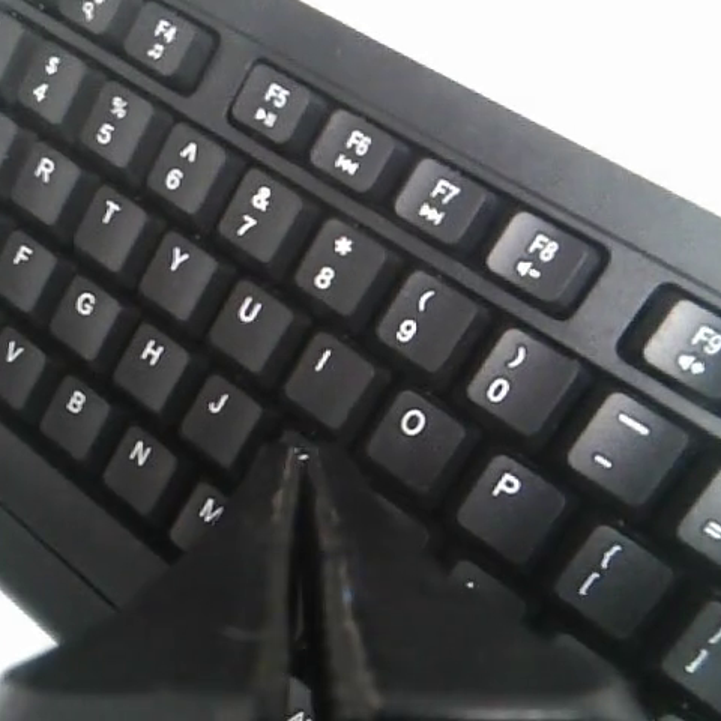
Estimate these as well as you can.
- gripper advance to level with the keyboard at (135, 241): 51 mm.
- the keyboard left/right of gripper: Left.
- wrist cam up-down from the gripper's centerline to the keyboard: Up by 37 mm.
